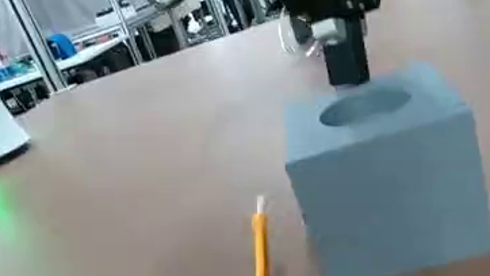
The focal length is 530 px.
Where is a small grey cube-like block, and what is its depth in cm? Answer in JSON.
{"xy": [385, 164], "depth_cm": 24.4}
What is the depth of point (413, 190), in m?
0.25
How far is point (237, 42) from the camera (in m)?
1.24
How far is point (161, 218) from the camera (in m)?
0.44
